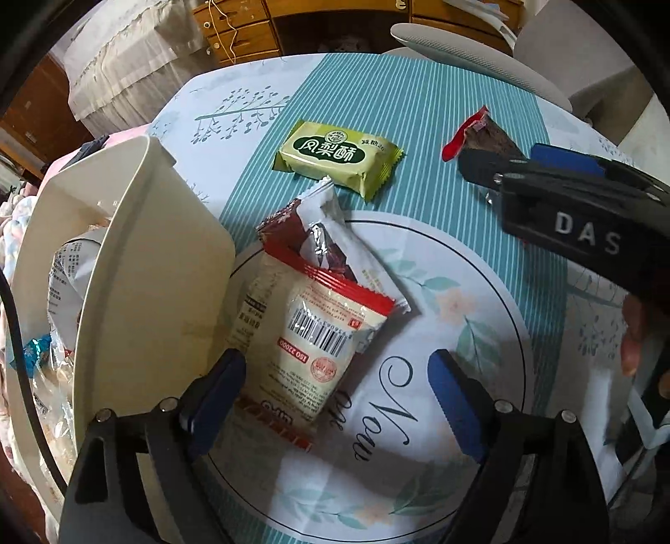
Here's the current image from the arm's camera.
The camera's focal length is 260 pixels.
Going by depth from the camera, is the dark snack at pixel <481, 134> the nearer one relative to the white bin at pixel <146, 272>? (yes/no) No.
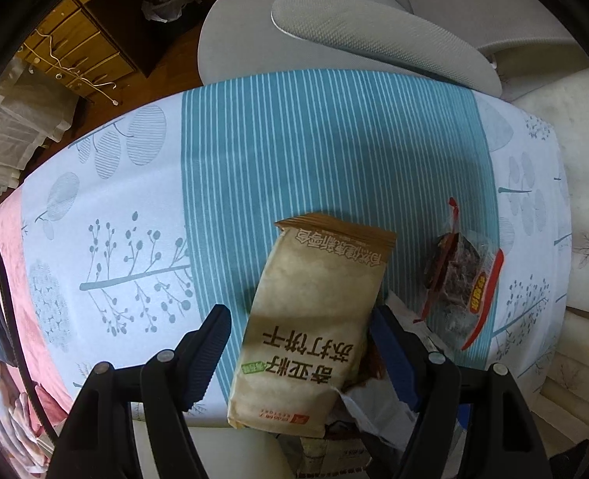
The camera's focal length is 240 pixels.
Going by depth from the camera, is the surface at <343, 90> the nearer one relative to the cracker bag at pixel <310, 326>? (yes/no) No.
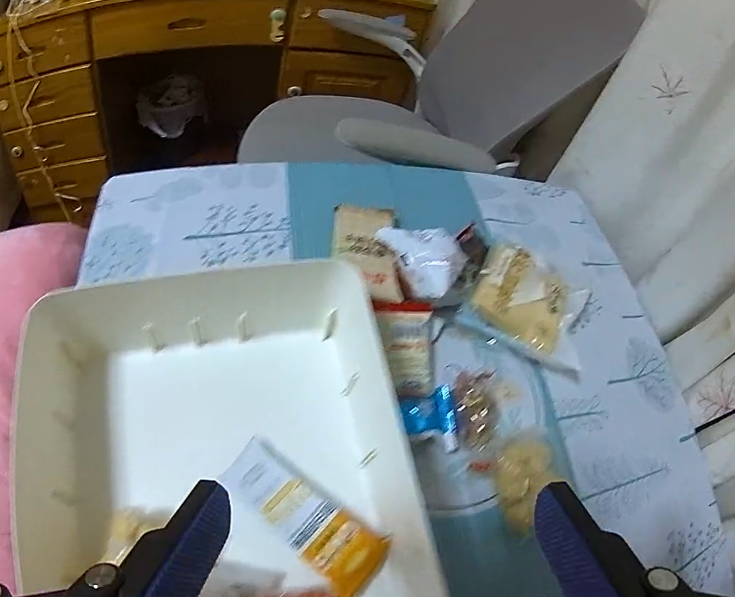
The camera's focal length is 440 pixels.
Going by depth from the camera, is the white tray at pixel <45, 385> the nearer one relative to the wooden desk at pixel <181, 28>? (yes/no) Yes.
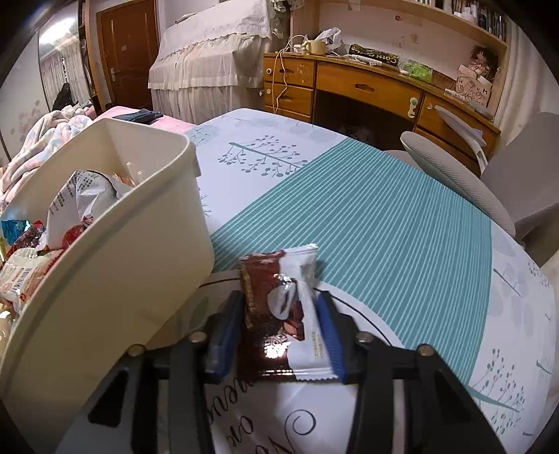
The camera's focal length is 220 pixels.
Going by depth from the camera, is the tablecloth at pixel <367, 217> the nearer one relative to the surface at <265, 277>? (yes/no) No.
